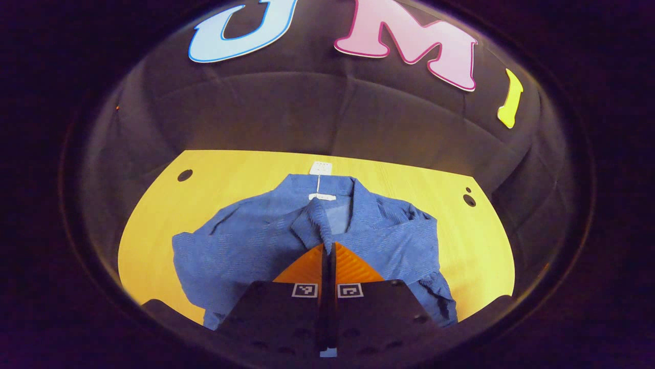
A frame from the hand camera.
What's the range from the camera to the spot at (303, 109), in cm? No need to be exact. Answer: That's 32 centimeters.
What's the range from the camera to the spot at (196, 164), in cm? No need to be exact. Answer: That's 40 centimeters.
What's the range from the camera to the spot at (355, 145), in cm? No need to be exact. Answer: That's 40 centimeters.
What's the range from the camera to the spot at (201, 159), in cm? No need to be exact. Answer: That's 42 centimeters.
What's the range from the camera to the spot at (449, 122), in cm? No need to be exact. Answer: That's 30 centimeters.
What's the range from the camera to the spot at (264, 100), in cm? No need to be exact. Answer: That's 29 centimeters.
